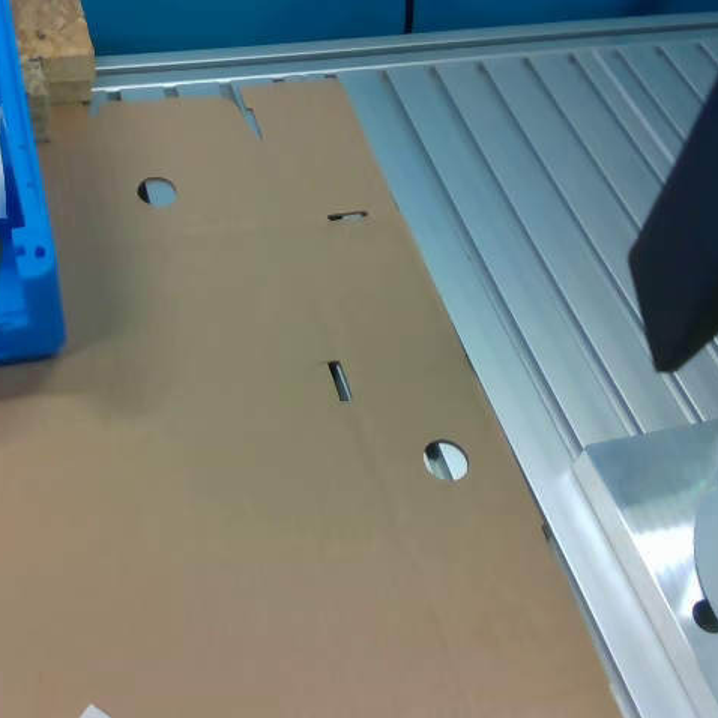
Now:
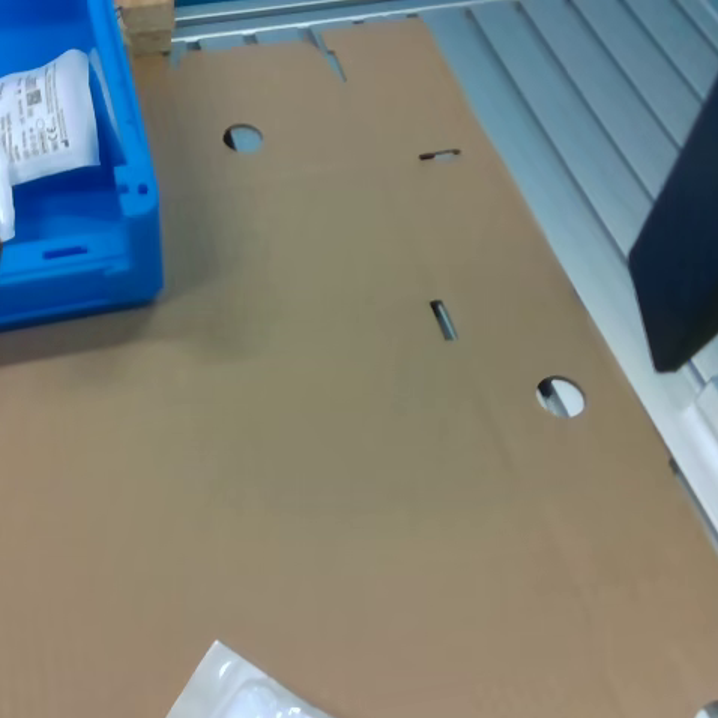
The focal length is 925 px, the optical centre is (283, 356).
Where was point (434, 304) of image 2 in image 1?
[332, 364]
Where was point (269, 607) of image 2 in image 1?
[149, 667]
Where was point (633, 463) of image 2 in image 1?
[509, 527]
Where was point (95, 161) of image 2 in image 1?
[2, 214]
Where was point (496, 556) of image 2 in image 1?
[373, 618]
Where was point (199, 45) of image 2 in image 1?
[119, 96]
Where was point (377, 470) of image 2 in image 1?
[265, 530]
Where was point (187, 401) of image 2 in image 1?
[82, 456]
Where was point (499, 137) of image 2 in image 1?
[405, 201]
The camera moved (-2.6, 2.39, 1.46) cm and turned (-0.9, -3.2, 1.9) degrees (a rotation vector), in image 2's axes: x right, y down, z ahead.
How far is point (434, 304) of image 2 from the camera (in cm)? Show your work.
In image 1: (332, 364)
Lens distortion: small
With the camera's turn undone = (332, 364) rotated by (0.9, 3.2, -1.9) degrees = (384, 347)
Shift in x = 384 - 434 = -50 px
Pixels from centre = 384 - 283 = 101 px
Depth = (focal length * move right - pixels from centre * move ahead) / shift = (925 * (-2.6) - 101 * 1.46) / (-50) = (-2405 - 147.46) / (-50) = -2552.46 / (-50) = 51.0 cm
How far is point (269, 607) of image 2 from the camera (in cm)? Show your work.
In image 1: (149, 667)
Lens distortion: small
With the camera's turn undone = (149, 667) rotated by (0.9, 3.2, -1.9) degrees = (212, 652)
Shift in x = 212 - 269 = -57 px
Pixels from centre = 212 - 283 = -71 px
Depth = (focal length * move right - pixels from centre * move ahead) / shift = (925 * (-2.6) - (-71) * 1.46) / (-57) = (-2405 - (-103.66)) / (-57) = -2301.34 / (-57) = 40.4 cm
